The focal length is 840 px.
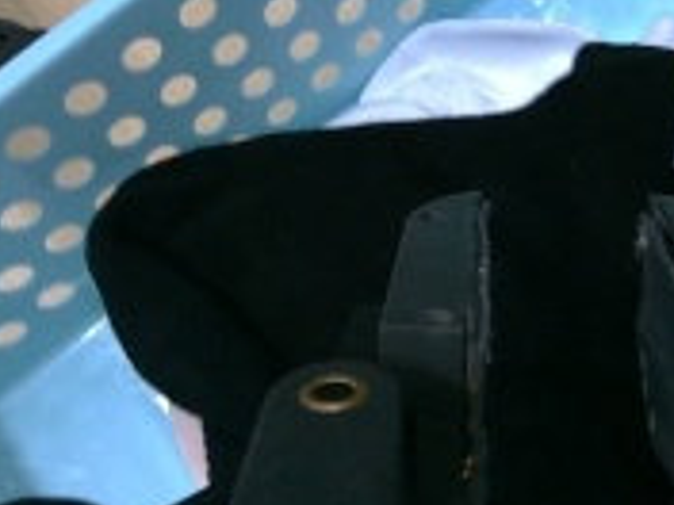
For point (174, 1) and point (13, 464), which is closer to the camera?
point (174, 1)

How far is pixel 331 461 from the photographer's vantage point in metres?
0.064

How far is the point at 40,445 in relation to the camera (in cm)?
24.4

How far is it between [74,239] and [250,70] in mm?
60

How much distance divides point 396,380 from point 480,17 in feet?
0.606

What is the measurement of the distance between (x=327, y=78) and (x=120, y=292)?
0.076m

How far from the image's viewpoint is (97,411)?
24.1 cm

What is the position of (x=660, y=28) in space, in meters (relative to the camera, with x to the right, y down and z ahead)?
(0.090, -0.063, 0.219)

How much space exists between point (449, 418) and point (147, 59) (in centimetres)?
13.6

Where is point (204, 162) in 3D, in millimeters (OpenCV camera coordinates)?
(-31, -22, 212)

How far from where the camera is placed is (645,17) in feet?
0.738

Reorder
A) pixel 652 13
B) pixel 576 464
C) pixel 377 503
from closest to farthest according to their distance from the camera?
pixel 377 503
pixel 576 464
pixel 652 13

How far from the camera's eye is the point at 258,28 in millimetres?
199

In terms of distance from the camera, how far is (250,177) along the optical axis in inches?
8.25

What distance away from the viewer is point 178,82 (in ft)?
0.651

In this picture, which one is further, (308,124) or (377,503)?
(308,124)

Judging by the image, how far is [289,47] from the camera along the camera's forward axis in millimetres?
210

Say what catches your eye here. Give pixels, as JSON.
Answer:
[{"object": "black garment", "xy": [296, 227]}]
